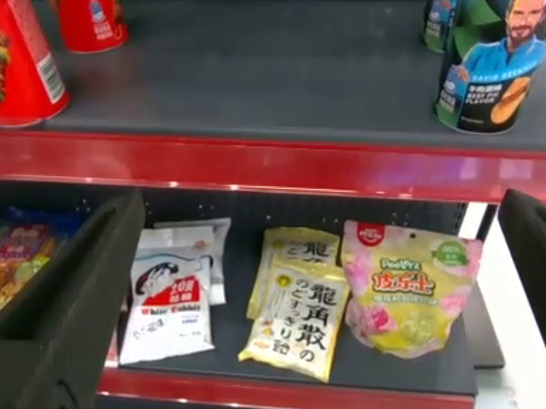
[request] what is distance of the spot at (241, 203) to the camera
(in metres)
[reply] 0.833
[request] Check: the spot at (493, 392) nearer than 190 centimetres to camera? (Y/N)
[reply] Y
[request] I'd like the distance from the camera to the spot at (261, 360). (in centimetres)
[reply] 66.1
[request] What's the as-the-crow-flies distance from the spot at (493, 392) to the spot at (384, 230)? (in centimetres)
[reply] 83.7
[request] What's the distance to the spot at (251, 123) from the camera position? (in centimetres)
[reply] 36.4
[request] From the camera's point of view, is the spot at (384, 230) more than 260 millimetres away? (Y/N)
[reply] Y
